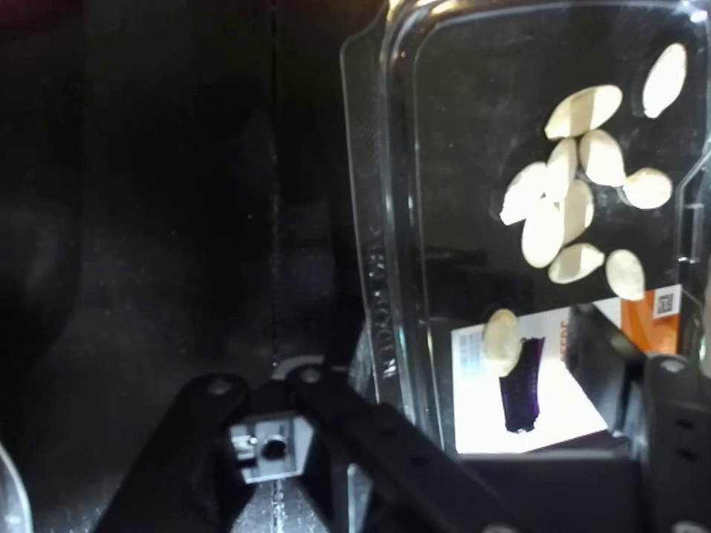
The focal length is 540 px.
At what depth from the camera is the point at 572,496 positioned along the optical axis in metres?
0.085

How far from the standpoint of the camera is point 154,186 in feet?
0.473

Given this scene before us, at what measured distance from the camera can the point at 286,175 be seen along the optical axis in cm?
15.3

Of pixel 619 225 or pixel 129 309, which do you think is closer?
pixel 129 309

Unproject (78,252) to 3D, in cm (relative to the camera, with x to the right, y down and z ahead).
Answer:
(-7.1, -0.4, 14.3)

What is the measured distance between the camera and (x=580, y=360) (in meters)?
0.171

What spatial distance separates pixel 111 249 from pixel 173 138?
0.110 ft

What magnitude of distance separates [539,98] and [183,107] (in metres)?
0.103

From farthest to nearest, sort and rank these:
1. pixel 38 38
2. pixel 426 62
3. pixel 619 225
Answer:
pixel 619 225
pixel 426 62
pixel 38 38

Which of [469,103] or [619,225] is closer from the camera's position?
[469,103]

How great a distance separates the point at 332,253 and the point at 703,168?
132 millimetres

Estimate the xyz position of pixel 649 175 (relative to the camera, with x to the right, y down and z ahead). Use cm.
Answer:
(9.8, -3.0, 17.8)

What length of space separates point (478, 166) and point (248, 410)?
0.098 m

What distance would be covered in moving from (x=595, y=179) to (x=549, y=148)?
0.020 metres

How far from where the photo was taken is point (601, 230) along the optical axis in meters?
0.181

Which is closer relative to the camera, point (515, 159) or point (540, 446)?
point (515, 159)

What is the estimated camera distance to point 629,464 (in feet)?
0.304

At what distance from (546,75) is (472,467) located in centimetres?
12.5

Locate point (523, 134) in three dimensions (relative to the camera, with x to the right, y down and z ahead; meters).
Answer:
(0.051, -0.040, 0.165)

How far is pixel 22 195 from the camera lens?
0.448ft

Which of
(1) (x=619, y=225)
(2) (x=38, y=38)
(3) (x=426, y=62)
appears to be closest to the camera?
(2) (x=38, y=38)

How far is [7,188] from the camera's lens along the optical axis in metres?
0.135

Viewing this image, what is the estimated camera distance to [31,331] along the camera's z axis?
14.4 cm
